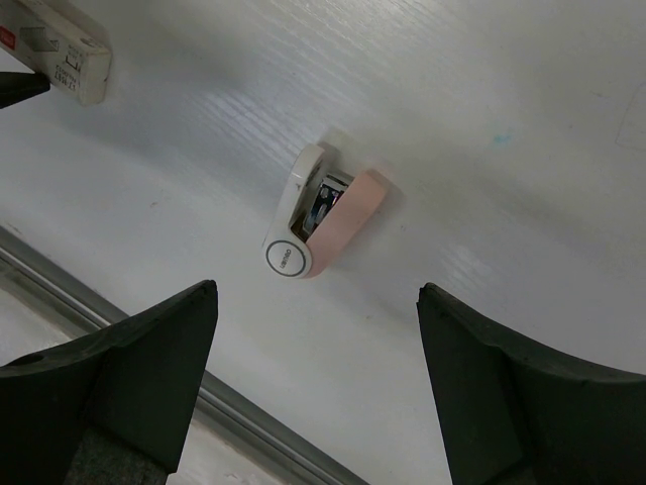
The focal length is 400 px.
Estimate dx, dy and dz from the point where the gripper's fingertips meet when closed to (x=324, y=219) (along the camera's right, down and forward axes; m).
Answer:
(0.002, -0.028, 0.033)

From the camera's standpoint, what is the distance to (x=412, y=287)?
21.2 cm

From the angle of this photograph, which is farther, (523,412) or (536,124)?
(536,124)

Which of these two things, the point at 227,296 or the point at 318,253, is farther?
the point at 227,296

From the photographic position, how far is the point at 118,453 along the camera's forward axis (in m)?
0.082

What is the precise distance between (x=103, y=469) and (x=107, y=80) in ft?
0.651

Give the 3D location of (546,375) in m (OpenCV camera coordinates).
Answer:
(0.035, 0.022, 0.064)

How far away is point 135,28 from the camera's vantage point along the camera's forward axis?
7.49 inches

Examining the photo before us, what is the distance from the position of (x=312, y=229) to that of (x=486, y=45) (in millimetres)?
105

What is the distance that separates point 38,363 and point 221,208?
0.520ft

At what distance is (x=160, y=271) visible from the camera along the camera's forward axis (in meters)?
0.266

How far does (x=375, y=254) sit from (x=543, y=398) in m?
0.149

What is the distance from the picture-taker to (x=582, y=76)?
0.479 feet

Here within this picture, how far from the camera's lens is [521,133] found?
16.1 cm

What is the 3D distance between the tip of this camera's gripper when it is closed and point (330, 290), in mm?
81

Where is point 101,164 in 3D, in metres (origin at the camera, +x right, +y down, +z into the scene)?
(-0.139, -0.046, 0.237)

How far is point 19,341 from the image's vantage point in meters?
0.356

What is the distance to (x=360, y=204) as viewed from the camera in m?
0.174

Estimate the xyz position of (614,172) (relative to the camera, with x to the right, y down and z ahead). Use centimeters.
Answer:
(11.4, -2.7, 15.8)

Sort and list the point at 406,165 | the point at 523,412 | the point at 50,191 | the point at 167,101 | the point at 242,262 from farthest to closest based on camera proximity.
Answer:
the point at 50,191 > the point at 242,262 > the point at 167,101 > the point at 406,165 > the point at 523,412

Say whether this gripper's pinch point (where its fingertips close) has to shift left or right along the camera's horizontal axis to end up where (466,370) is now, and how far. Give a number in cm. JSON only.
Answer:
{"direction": "right", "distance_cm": 3.8}

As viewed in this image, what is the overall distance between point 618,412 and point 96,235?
29.7 centimetres

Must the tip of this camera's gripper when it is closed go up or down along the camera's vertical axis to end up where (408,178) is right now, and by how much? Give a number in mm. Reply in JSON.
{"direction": "up", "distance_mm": 48}

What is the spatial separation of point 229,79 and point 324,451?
0.891ft

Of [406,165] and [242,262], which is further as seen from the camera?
[242,262]

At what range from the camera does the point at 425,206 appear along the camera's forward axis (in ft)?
0.618

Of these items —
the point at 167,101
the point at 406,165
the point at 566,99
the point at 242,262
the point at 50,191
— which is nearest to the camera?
the point at 566,99
